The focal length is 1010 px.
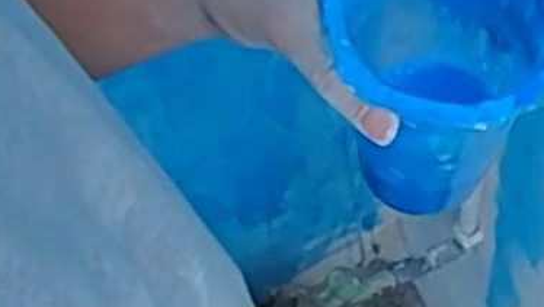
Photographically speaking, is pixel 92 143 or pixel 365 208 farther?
pixel 365 208

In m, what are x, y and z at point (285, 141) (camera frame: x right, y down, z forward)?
(0.019, -0.016, 1.367)

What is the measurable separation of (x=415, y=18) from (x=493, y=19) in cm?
3.8

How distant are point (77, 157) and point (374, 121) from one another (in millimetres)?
102

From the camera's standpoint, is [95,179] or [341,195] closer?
[95,179]

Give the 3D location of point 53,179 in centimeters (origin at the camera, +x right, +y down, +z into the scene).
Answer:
(-6.4, 0.8, 30.3)

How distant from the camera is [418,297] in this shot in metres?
1.88

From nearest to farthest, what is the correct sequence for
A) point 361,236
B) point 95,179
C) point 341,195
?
1. point 95,179
2. point 341,195
3. point 361,236

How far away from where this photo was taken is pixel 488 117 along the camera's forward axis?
13.51 inches

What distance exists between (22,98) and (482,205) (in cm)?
94.2

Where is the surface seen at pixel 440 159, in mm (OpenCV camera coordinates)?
(68, 2, 406)

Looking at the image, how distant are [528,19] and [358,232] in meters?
1.45

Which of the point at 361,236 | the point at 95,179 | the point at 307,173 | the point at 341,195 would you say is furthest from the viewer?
the point at 361,236

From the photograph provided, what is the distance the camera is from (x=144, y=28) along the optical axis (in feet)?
1.46

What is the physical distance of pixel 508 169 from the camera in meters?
1.01

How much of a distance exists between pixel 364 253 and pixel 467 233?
25.68 inches

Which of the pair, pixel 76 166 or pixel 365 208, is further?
pixel 365 208

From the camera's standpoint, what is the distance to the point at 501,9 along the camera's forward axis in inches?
16.23

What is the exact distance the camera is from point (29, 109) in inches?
11.73

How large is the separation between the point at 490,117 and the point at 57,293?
0.16 metres

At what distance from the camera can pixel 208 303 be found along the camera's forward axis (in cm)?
39.8

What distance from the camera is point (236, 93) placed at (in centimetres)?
127.6

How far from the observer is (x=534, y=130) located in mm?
867
